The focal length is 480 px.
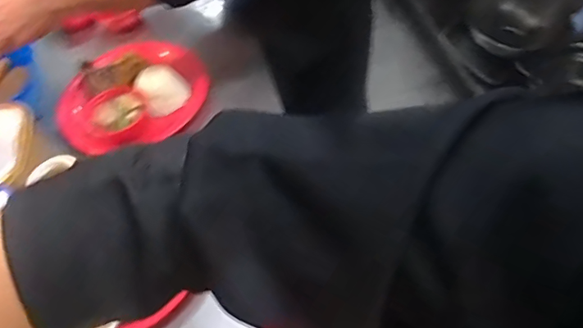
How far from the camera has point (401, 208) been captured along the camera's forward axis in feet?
0.545

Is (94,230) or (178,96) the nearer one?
(94,230)

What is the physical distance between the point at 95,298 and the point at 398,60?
1562 mm

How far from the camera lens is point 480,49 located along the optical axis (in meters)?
1.471

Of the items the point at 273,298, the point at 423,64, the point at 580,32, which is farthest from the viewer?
the point at 423,64

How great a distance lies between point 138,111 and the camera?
0.773 meters

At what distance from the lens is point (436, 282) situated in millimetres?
164

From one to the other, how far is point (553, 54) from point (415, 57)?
1.399 feet

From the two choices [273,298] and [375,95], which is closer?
[273,298]

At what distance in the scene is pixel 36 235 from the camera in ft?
0.657

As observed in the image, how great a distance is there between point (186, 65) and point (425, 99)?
43.88 inches

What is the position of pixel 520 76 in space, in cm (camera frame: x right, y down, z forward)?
(66.9, -25.5, 138.3)

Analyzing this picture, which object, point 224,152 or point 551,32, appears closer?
point 224,152

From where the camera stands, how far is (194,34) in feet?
3.320

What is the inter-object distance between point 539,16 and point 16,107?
1554 millimetres

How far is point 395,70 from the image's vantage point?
5.489ft

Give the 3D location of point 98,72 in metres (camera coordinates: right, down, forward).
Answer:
(-0.336, -0.160, 0.842)

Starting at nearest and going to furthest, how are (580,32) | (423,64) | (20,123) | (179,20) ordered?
(20,123), (179,20), (580,32), (423,64)

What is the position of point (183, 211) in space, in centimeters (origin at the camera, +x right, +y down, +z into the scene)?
(-4.5, 2.0, 20.0)

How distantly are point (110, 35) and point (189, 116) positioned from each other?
31.3cm

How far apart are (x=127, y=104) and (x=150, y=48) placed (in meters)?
0.141

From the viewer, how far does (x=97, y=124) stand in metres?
0.758

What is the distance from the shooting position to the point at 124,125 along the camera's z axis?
754 millimetres
